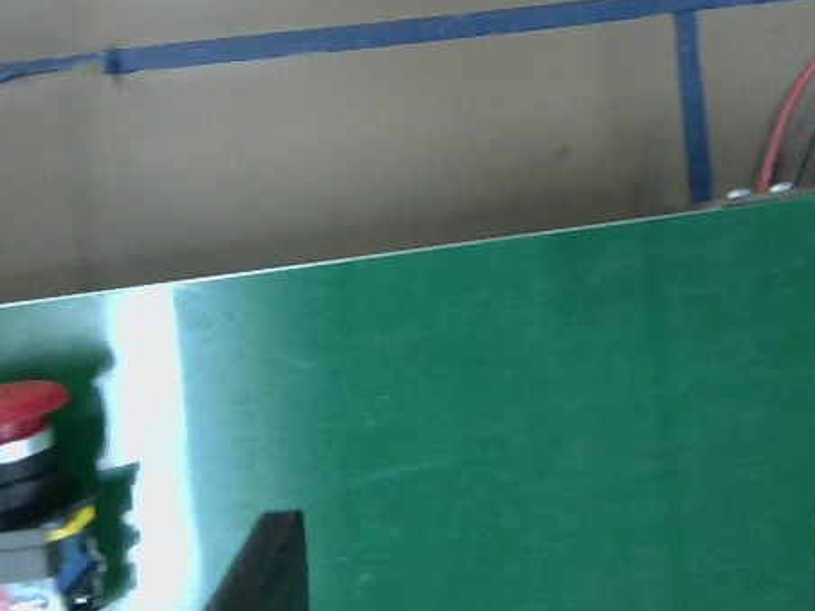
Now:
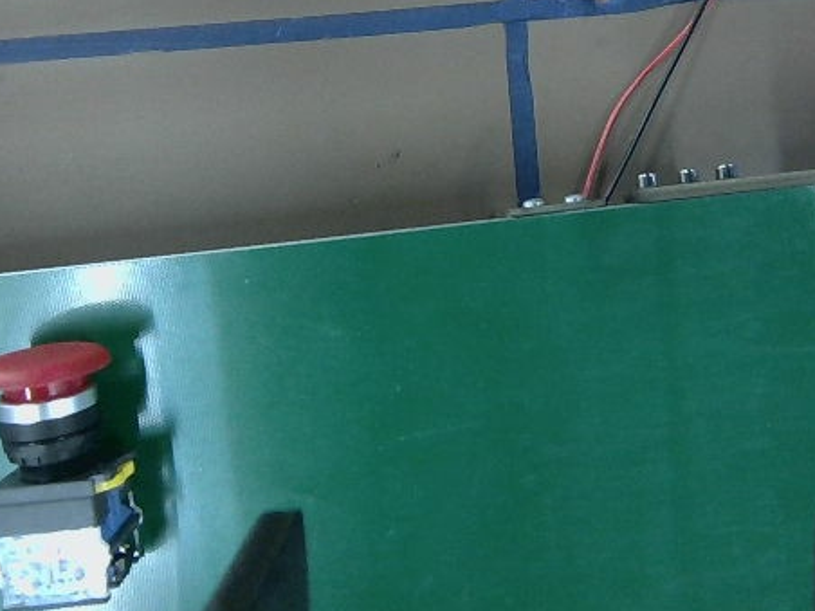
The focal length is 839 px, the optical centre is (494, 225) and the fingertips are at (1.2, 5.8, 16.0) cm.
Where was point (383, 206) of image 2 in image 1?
[550, 204]
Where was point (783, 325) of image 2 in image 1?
out of view
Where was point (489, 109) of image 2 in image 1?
[659, 102]
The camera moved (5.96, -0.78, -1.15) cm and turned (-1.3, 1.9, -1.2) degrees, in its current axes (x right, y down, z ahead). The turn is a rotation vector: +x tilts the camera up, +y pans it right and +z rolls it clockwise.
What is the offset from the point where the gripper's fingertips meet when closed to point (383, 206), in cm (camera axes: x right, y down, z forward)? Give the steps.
In image 1: (550, 204)
Lens distortion: small
Without the rotation = (550, 204) rotated by (1.3, -1.9, 1.2) degrees = (523, 186)
Parallax in x = 523 − 383 = 140 px
Pixels from centre = 523 − 494 = 29 px
Depth = (focal length × move right − pixels from centre × move ahead) / parallax = (839 × 5.96 − 29 × (-1.15)) / 140 = (5000.44 − (-33.35)) / 140 = 5033.79 / 140 = 36.0 cm
Right of the camera = (x − centre x) × depth / focal length = (383 − 494) × 36.0 / 839 = -4.8 cm
Down from the camera = (y − centre y) × depth / focal length = (206 − 225) × 36.0 / 839 = -0.8 cm
From the fingertips = (right, down, depth) − fingertips = (-4.8, -0.8, 36.0) − (1.2, 5.8, 16.0) = (-6.0, -6.6, 20.0) cm
Between the fingers? no
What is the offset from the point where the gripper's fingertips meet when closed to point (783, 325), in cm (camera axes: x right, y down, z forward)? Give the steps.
In image 1: out of view, so can't triangulate
Depth by eye ≈ 29.5 cm
Right of the camera = (x − centre x) × depth / focal length = (783 − 494) × 29.5 / 839 = 10.2 cm
Down from the camera = (y − centre y) × depth / focal length = (325 − 225) × 29.5 / 839 = 3.5 cm
From the fingertips = (right, down, depth) − fingertips = (10.2, 3.5, 29.5) − (1.2, 5.8, 16.0) = (9.0, -2.3, 13.5) cm
Between the fingers? no
